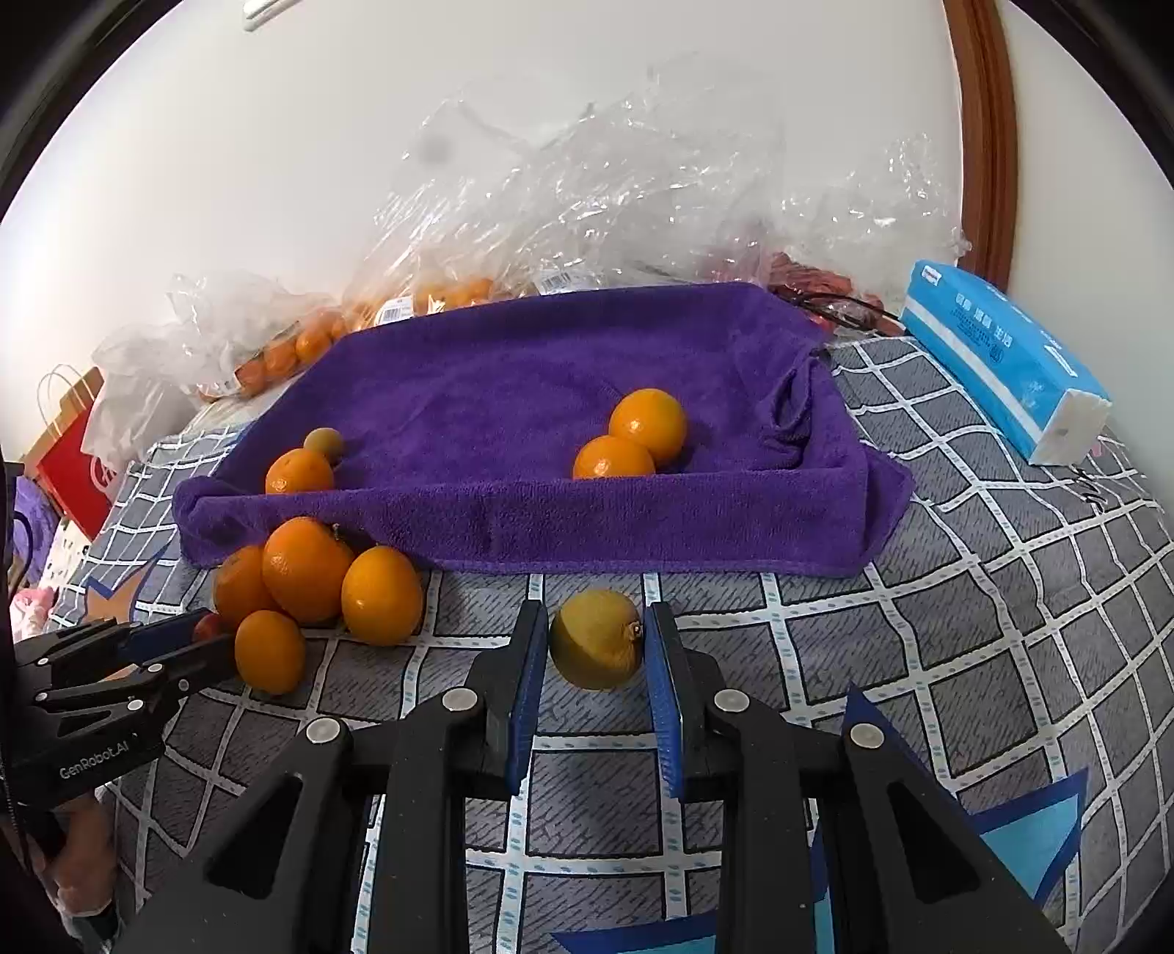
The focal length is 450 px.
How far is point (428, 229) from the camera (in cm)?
34.1
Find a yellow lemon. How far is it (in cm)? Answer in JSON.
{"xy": [596, 639], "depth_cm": 11.2}
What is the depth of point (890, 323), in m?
0.28
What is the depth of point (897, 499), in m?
0.15
